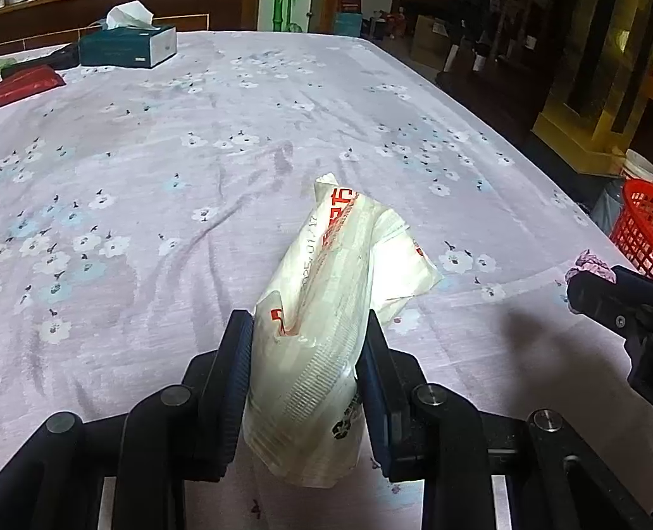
Comparing the spot at x=254, y=422 with the spot at x=292, y=43, the object at greater depth is the spot at x=292, y=43.
By my estimate, the spot at x=543, y=78 is 94.2 in from the camera.
Between the spot at x=23, y=400 and the spot at x=409, y=176, the one that lies farther from the camera is the spot at x=409, y=176.
Looking at the spot at x=547, y=55 and the spot at x=533, y=334, what sits nearer the lens is the spot at x=533, y=334.
In the real scene, the spot at x=533, y=334 and the spot at x=547, y=55 are separated by 133.4 in, point to point.
